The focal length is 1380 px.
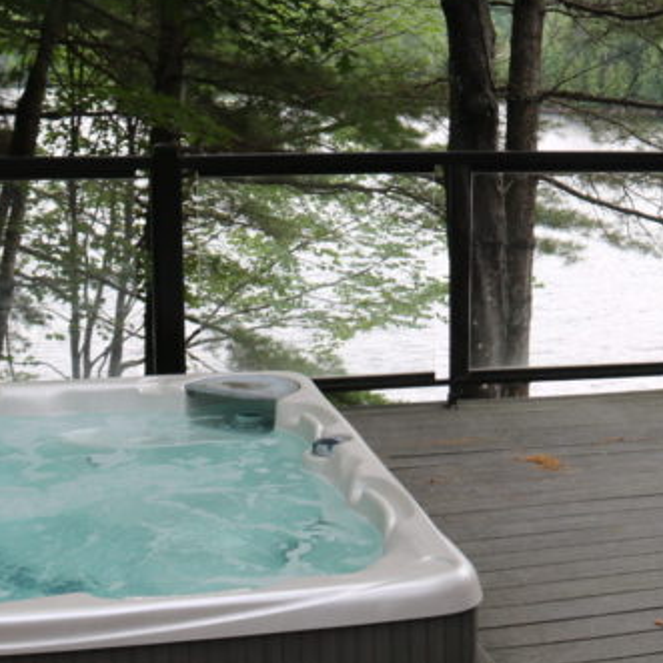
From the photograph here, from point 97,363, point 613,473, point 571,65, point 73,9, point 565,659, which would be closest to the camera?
point 565,659

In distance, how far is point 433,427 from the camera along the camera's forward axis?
4.78 meters

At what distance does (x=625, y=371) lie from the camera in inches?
204

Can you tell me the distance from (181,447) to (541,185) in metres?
3.51

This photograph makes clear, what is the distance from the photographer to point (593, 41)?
965 cm

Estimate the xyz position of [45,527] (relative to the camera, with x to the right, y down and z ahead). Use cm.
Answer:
(-73, 50, 358)

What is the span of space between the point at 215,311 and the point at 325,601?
302 cm

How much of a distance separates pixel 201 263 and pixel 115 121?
12.3 feet

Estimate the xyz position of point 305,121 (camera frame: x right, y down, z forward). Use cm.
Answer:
(-16, -133, 875)

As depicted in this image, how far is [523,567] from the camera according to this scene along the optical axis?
3.40 meters

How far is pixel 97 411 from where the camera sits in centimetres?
425

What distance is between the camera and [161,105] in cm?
798

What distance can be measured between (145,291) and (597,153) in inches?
67.0

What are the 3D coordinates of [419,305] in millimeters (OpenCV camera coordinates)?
(333, -98, 5197)

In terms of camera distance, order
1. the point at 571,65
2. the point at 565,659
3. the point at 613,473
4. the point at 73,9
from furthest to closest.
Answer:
the point at 571,65, the point at 73,9, the point at 613,473, the point at 565,659

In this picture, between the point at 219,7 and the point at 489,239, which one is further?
the point at 219,7

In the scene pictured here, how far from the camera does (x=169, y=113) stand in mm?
8043

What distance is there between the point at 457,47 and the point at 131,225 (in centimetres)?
241

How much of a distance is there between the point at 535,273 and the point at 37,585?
9.00 ft

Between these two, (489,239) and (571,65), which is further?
(571,65)

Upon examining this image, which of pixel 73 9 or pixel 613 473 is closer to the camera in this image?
pixel 613 473

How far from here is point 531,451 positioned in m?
4.46

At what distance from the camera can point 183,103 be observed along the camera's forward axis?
835cm
